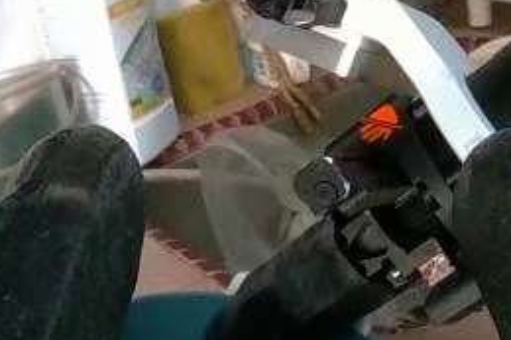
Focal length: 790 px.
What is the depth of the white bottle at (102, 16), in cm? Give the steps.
Physical size ~ 8.5 cm
Endpoints: (40, 30), (149, 7)
Apparent size = sqrt((149 - 40)**2 + (30 - 7)**2) = 111 px
Depth = focal length * physical size / apparent size = 790 * 8.5 / 111 = 60.5 cm
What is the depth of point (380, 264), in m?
0.22
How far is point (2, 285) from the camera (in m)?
0.07
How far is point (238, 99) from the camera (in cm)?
72.9
